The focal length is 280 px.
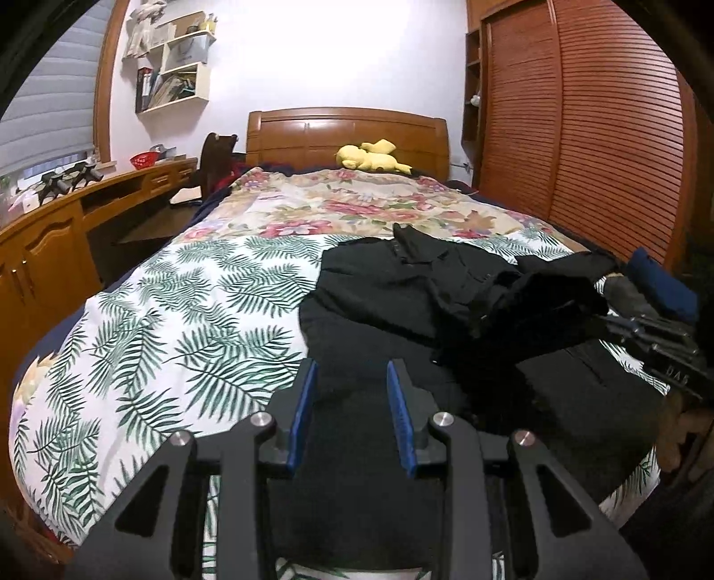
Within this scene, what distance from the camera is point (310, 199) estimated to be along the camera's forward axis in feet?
3.760

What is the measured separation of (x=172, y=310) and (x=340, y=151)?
1.579m

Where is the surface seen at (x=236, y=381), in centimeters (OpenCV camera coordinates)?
(-12.7, 9.0, 26.5)

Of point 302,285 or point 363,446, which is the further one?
point 302,285

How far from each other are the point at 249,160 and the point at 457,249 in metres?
1.661

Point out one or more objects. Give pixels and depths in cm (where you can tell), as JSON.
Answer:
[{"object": "wooden headboard", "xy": [312, 133], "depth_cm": 166.0}, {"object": "yellow plush toy", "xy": [370, 159], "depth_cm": 161.0}, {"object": "floral blanket", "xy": [338, 205]}, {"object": "leaf-print bedspread", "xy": [187, 304], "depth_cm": 39.8}]

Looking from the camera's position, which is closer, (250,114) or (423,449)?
(423,449)

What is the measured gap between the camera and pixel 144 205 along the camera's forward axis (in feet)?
3.763

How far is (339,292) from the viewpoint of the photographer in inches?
16.36

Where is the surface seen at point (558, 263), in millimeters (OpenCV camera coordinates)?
(524, -86, 559)

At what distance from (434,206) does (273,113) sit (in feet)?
4.650

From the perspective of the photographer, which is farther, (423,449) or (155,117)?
(155,117)

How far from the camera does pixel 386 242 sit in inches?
24.39

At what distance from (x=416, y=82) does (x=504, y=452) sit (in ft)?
7.668

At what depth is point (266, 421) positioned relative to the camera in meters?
0.074

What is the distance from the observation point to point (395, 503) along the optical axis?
0.154 metres

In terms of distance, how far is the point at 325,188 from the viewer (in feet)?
4.553

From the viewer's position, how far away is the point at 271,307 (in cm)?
41.3
